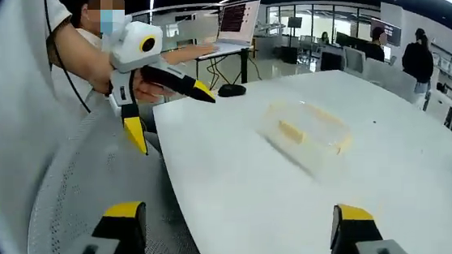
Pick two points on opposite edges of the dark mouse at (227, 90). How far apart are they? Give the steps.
Actual size: about 9.9 cm
Edge pixels: (218, 90), (245, 90)
Apparent size = 245 - 218 = 27 px
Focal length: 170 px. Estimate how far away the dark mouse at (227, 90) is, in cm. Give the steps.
Depth = focal length * actual size / apparent size = 170 * 9.9 / 27 = 62.3 cm
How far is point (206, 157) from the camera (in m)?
0.342
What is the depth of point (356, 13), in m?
3.352
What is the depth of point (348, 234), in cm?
5.5
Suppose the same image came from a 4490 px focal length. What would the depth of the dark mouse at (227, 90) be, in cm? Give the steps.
Depth = focal length * actual size / apparent size = 4490 * 9.9 / 27 = 1646.3 cm
